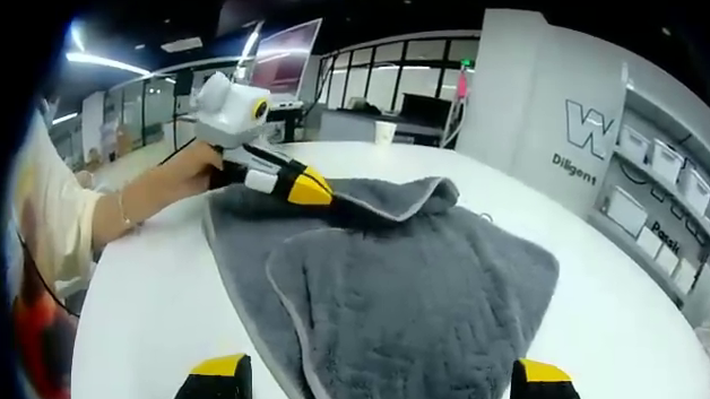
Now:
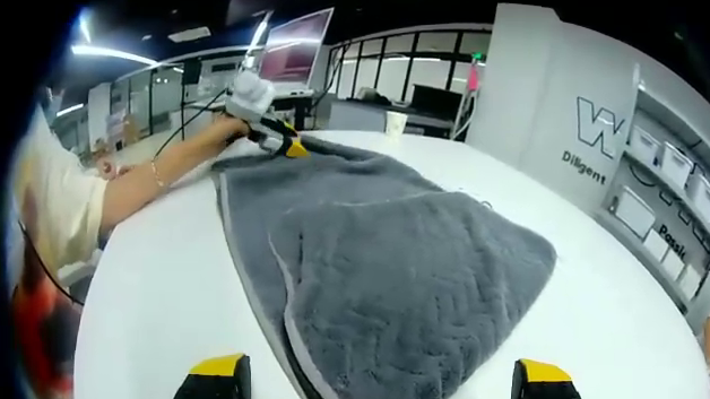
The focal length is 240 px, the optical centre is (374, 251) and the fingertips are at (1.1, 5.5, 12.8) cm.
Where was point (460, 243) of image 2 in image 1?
[468, 264]
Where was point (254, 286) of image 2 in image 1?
[258, 329]
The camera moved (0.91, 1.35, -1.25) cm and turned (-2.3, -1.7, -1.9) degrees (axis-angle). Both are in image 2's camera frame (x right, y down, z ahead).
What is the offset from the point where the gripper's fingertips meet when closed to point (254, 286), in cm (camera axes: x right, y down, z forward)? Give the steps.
Same point in image 1: (258, 329)
Lens distortion: too large to triangulate
Estimated depth ~ 16.9 cm
Right of the camera ~ -9.3 cm
Down from the camera ~ 2.7 cm
From the fingertips = (right, down, depth) - fingertips = (-9.3, 2.7, 16.9) - (1.1, 5.5, 12.8) = (-10.4, -2.8, 4.1) cm
Would closing now pinch that exact spot? no
